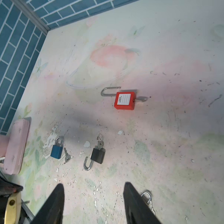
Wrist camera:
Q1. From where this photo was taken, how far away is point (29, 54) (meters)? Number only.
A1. 0.653

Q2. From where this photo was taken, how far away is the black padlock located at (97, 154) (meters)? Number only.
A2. 0.311

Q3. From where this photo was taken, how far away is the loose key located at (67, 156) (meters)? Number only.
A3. 0.358

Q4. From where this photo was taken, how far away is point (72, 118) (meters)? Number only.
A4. 0.398

